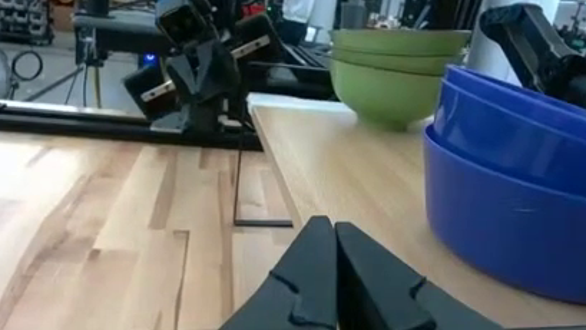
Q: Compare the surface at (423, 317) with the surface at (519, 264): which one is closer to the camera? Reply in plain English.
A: Of the surface at (519, 264) and the surface at (423, 317), the one nearer the lens is the surface at (423, 317).
